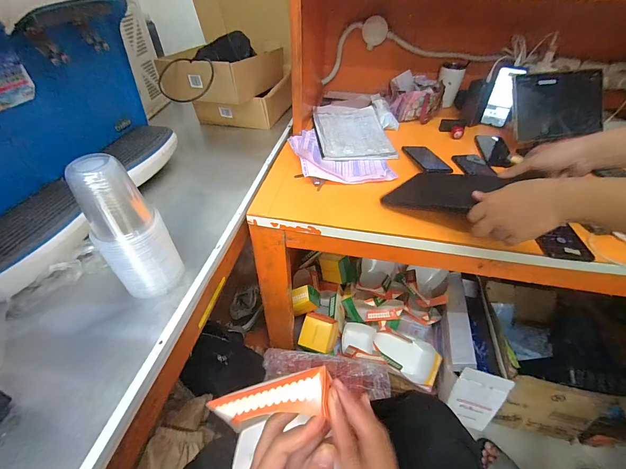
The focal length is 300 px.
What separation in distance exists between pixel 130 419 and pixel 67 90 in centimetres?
60.1

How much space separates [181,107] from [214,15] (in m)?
0.356

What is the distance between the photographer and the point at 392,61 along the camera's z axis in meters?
1.069

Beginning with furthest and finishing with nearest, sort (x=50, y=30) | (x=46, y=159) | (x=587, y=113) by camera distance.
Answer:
(x=587, y=113) → (x=46, y=159) → (x=50, y=30)

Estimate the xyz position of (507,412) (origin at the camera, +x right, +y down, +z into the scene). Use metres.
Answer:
(0.587, 0.539, 0.903)

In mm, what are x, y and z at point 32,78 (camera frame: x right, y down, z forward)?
(-483, -268, 513)

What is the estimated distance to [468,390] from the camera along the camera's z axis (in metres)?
0.839

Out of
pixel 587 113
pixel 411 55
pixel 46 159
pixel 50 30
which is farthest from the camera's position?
pixel 411 55

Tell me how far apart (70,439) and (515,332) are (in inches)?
47.92

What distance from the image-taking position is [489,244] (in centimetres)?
50.3

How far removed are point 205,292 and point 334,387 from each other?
1.114 feet

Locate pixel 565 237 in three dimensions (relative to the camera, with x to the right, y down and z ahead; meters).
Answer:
(0.474, 0.005, 0.559)

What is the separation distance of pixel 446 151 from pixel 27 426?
963 millimetres

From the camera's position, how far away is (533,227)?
42.1cm

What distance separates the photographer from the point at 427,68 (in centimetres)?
105.1

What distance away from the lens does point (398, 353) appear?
999 millimetres

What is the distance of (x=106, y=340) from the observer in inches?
16.63

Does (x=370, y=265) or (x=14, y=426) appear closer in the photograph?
(x=14, y=426)

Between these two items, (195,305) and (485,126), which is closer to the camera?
(195,305)

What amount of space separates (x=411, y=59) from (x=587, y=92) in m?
0.521

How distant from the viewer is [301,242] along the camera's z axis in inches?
25.53

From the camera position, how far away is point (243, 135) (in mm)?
974

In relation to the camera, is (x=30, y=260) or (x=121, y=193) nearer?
(x=121, y=193)
